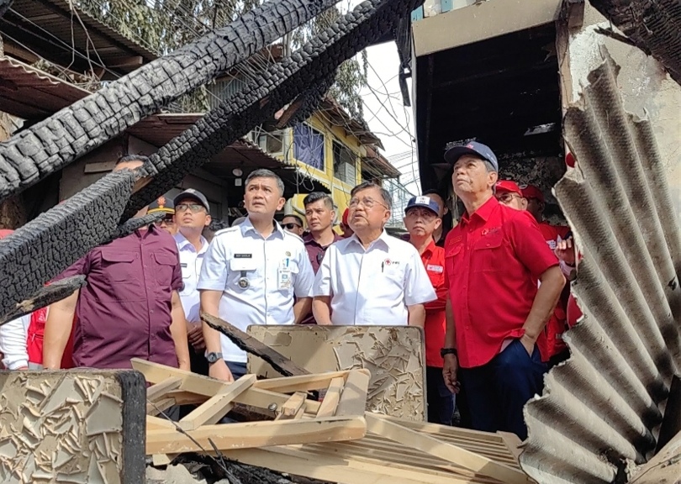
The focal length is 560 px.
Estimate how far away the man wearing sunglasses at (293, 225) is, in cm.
609.4
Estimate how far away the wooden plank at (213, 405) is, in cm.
173.5
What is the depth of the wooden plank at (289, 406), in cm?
172.6
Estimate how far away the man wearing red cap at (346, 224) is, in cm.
514.8
